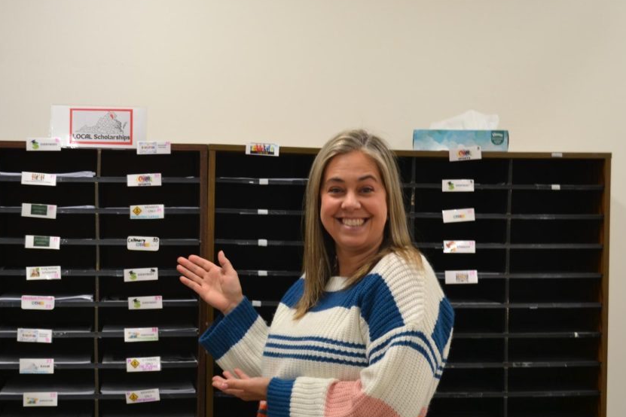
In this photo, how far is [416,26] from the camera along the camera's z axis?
2.37 m

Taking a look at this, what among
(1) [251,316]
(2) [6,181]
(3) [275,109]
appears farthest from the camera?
(3) [275,109]

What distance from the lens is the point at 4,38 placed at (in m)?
2.13

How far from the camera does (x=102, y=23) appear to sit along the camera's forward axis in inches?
85.8

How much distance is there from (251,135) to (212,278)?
729 millimetres

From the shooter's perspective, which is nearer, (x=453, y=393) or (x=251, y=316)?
(x=251, y=316)

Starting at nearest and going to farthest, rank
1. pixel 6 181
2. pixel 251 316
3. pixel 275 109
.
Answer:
pixel 251 316
pixel 6 181
pixel 275 109

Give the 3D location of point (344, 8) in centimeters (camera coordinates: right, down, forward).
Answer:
(11, -75, 233)

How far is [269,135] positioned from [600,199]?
1153mm

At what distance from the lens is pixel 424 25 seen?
7.80 ft

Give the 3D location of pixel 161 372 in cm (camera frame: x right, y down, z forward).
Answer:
(-54, 58, 208)

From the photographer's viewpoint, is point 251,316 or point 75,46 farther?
point 75,46

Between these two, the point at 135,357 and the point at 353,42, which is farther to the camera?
the point at 353,42

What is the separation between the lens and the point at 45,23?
2.15 m

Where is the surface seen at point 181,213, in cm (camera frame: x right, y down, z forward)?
(-42, 2, 189)

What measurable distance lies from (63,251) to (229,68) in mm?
896

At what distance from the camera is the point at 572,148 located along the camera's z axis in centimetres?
243

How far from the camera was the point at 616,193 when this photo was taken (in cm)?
246

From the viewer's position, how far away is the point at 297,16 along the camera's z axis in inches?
90.6

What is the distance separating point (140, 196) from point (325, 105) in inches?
30.1

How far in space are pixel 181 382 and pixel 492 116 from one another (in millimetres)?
1412

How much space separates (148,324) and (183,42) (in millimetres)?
1036

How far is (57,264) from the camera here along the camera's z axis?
2070 mm
